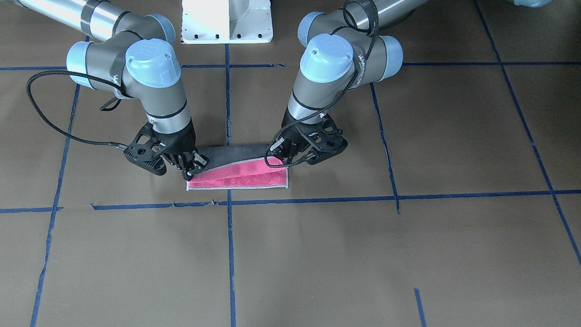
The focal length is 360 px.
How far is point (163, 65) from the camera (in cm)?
53.3
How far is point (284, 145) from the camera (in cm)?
73.9
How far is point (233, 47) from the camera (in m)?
1.021
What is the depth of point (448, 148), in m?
0.920
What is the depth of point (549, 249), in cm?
81.9
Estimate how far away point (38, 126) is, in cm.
89.3
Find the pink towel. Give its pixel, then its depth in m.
(233, 167), 0.842 m
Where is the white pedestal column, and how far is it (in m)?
(217, 7), 1.005 m
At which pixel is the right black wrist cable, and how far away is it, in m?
(112, 105), 0.926 m
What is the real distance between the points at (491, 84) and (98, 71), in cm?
103.0
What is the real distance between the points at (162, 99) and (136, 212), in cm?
34.7
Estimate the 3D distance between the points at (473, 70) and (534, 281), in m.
0.578
